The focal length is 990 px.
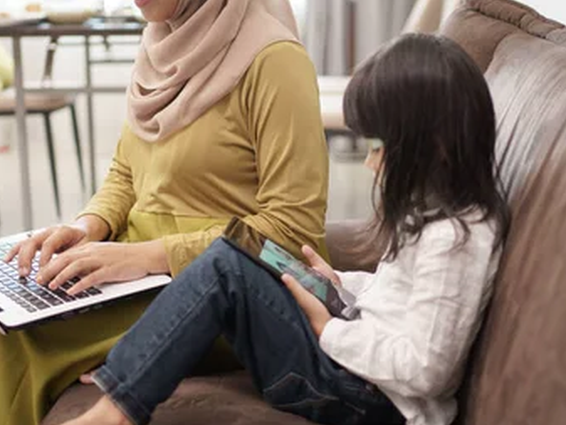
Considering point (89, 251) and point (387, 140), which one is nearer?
point (387, 140)

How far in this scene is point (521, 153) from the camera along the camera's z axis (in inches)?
46.8

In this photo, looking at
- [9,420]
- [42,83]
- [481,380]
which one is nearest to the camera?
[481,380]

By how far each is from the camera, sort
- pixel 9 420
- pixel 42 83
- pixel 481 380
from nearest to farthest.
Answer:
pixel 481 380
pixel 9 420
pixel 42 83

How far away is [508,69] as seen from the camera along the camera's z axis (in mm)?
1414

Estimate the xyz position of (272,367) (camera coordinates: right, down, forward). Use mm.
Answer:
(-13, 192, 1245)

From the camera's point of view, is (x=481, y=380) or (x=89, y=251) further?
(x=89, y=251)

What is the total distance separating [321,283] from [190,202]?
286 mm

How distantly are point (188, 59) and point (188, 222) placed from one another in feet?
0.81

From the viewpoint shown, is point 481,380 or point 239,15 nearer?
point 481,380

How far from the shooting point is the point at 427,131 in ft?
3.77

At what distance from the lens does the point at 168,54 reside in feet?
5.17

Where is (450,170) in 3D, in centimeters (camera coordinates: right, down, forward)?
(19, -5, 115)

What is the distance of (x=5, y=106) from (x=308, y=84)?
8.47 feet

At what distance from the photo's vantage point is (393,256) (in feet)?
3.96

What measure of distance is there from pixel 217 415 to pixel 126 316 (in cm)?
23

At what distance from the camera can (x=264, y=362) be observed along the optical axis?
1.25 meters

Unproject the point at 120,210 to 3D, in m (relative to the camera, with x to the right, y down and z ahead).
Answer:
(-0.27, 0.00, 1.67)

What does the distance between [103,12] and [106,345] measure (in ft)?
7.90

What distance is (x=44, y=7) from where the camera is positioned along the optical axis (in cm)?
346

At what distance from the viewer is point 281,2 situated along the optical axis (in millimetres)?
1592

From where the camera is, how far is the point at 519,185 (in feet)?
3.81

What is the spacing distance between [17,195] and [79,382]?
294 cm
